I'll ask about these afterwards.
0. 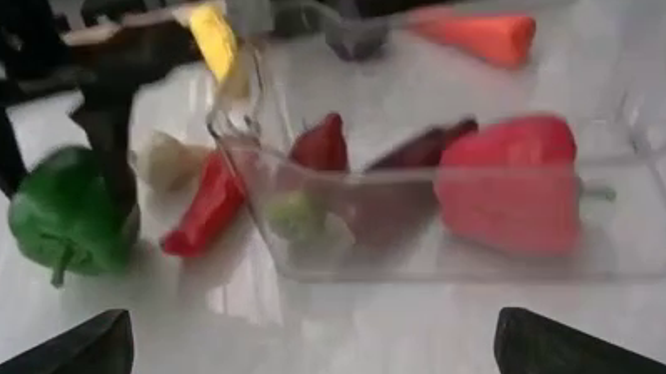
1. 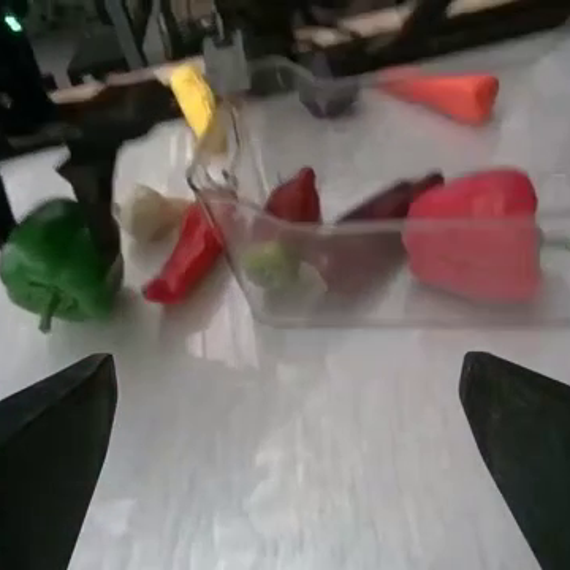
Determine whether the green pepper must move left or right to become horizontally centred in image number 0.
right
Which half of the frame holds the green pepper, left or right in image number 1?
left
